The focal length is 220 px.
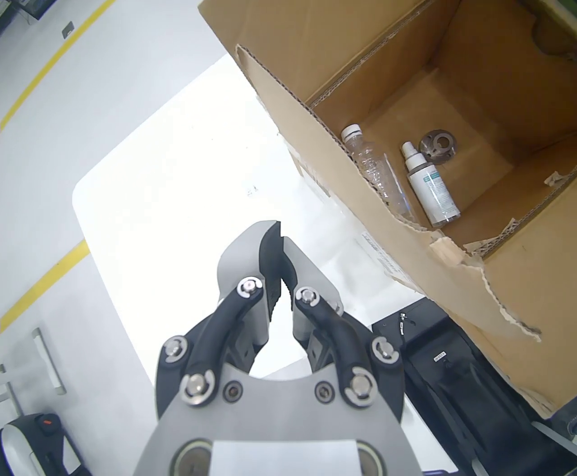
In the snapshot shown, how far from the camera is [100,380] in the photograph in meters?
1.21

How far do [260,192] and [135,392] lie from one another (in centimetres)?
144.6

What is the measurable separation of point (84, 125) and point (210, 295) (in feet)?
5.40

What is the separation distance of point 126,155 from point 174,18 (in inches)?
54.39

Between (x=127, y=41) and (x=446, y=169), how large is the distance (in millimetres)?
1924

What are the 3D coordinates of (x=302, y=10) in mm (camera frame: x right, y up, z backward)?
(19, 199, -172)

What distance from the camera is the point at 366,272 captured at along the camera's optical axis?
0.37m

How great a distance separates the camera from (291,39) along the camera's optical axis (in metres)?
0.18

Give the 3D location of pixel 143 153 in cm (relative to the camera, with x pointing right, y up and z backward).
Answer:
(-30.1, 19.1, -45.9)

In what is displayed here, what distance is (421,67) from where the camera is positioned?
0.34 meters

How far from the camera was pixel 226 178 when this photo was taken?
42.2 cm

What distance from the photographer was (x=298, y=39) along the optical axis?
0.19m

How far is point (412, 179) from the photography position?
1.080ft

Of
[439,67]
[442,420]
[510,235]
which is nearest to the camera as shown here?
[510,235]

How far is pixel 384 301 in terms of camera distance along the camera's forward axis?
0.36 meters

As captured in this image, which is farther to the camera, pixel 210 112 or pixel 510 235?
pixel 210 112

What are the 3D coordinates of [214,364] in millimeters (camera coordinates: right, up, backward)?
(-20, -38, -64)

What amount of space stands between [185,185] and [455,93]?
1.691 ft

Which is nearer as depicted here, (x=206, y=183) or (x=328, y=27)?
(x=328, y=27)

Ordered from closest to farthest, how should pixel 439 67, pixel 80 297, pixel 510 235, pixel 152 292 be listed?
1. pixel 510 235
2. pixel 439 67
3. pixel 152 292
4. pixel 80 297

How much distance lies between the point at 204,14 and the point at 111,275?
1.727 ft

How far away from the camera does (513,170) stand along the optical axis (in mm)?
316
